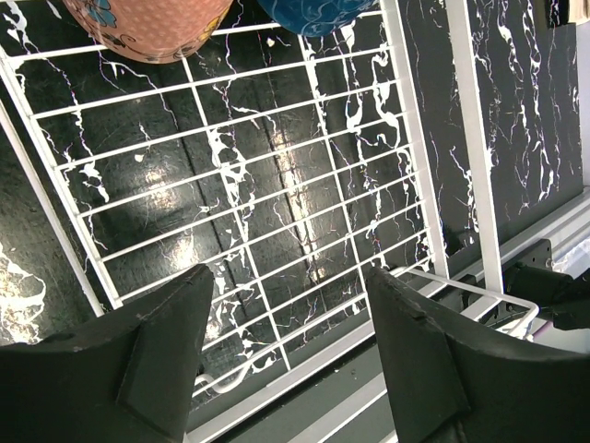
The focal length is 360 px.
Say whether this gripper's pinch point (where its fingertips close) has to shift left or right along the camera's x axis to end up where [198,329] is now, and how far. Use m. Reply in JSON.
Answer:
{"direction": "left", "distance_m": 0.032}

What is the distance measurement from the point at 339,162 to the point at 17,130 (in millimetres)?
236

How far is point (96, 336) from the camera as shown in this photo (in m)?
0.07

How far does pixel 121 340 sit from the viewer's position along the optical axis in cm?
7.0

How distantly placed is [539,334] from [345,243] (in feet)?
1.41

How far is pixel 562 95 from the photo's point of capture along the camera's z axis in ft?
1.69

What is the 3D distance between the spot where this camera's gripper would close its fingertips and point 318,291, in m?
0.19

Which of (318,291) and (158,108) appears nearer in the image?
(158,108)

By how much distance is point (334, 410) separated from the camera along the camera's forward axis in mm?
225

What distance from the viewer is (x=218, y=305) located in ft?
0.93

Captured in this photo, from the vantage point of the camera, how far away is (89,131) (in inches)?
8.92

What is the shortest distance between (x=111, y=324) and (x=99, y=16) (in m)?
0.14

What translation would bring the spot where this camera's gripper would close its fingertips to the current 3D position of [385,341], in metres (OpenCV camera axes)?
(0.032, 0.020, -0.027)

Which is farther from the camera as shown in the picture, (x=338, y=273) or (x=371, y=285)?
(x=338, y=273)

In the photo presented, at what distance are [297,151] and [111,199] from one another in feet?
0.48

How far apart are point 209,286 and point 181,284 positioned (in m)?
0.03

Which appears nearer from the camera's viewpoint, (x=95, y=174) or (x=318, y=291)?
(x=95, y=174)

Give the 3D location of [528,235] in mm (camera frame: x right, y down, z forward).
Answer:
(331, 16, 507)

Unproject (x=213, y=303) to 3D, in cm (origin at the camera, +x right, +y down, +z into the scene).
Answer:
(-6.5, 6.1, 28.1)

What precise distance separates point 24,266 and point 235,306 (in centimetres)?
14.4

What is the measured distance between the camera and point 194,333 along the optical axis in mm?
116

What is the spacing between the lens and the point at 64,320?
0.23 metres

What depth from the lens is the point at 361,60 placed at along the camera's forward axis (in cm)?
32.8

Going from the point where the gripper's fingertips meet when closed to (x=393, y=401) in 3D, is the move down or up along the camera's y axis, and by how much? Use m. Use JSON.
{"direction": "down", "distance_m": 0.036}

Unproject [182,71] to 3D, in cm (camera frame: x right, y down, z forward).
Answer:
(-8.0, -10.8, 25.1)

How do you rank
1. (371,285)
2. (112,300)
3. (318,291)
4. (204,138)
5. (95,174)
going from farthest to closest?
(318,291) > (204,138) > (95,174) > (112,300) > (371,285)

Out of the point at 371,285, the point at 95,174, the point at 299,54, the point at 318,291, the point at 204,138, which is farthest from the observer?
the point at 318,291
